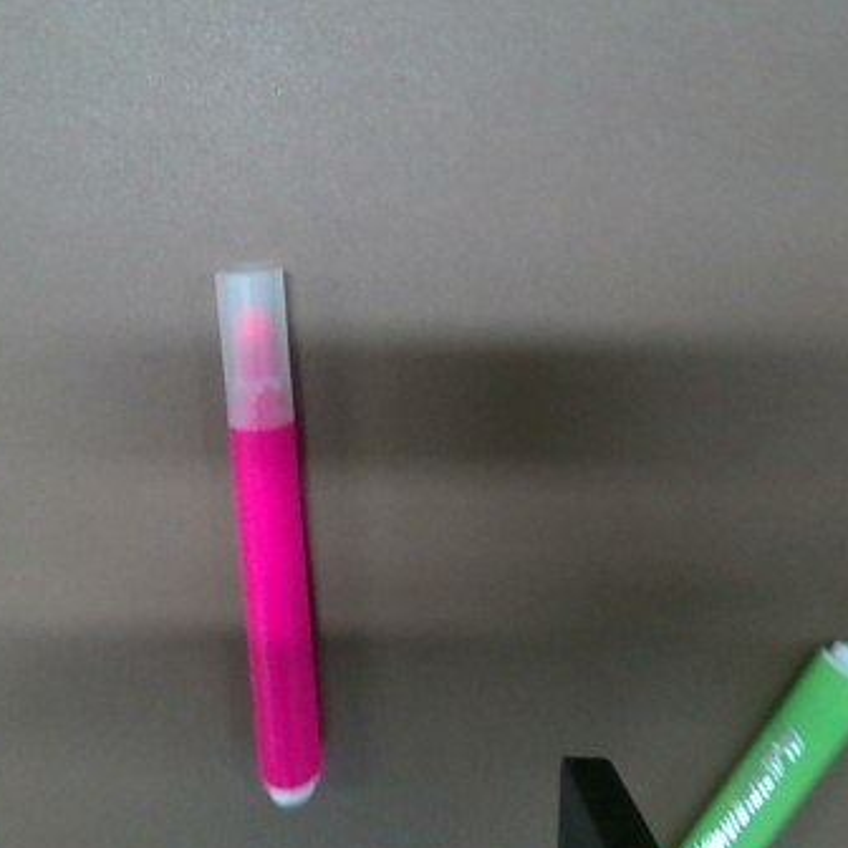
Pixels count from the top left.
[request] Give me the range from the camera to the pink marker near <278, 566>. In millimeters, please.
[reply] It's roughly 229 mm from the lens.
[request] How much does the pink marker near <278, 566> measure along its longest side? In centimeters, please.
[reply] Around 13 cm long.
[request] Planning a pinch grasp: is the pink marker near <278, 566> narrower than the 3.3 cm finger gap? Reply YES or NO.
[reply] YES
